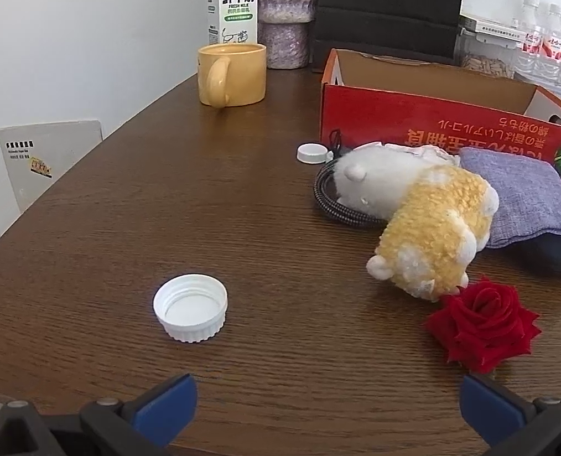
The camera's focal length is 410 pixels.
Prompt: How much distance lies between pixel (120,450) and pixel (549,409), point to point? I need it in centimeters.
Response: 9.5cm

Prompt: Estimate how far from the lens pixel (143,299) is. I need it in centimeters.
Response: 24.4cm

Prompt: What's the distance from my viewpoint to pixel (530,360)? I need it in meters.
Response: 0.197m

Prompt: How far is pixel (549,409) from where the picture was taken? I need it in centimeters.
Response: 7.4cm

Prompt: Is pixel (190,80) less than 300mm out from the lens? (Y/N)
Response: N

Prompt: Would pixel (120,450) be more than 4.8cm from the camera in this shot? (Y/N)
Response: Y

